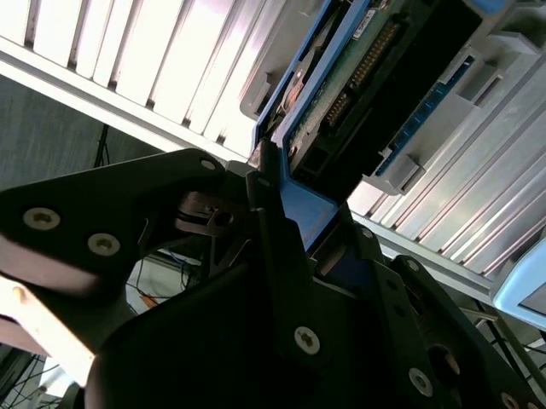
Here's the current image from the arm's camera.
Prompt: How distant is the spot at pixel <210, 371> from the spot at pixel <96, 89>? Use meters. A rough figure will do. Just the number.
Response: 0.35

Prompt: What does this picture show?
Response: A black mechanical gripper with metal screws reaches toward a blue-framed electronic part above a ridged, light-coloured metallic surface.

Prompt: camera distance: the spot at pixel <501, 175> less than the point near <375, 60>? Reply YES or NO.
Response: NO

Prompt: What's the straight distance from the point near <375, 60> over to the spot at pixel <501, 175>? Use meters. A rough figure will do. Just the number.
Response: 0.35

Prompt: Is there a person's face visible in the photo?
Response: No, there is no face visible in the photo.

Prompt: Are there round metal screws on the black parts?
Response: Yes, several of them.

